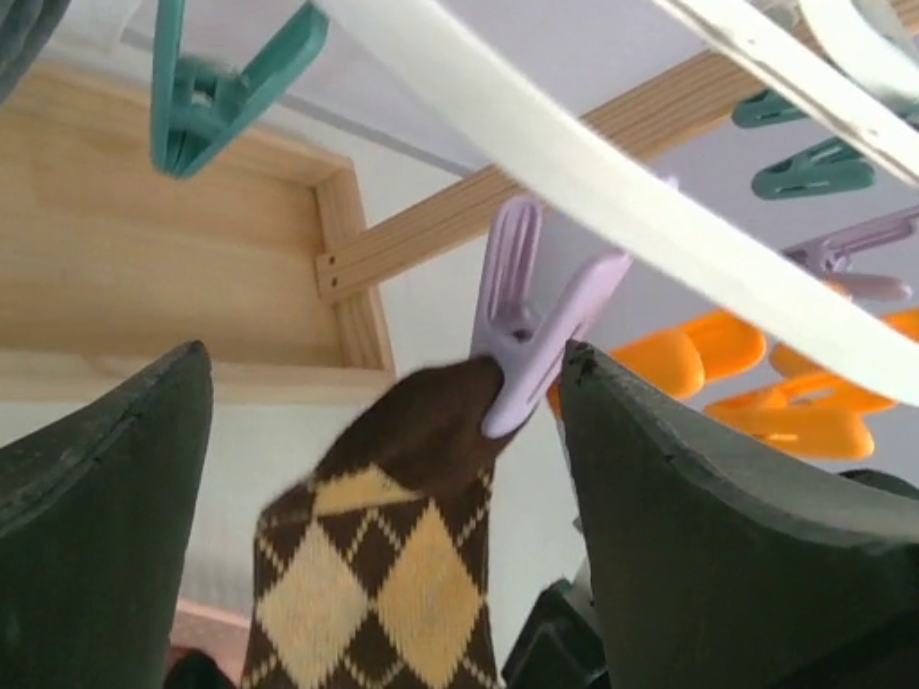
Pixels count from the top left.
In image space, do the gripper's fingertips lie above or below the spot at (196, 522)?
above
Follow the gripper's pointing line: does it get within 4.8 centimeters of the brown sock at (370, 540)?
no
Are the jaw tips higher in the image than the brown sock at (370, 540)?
yes
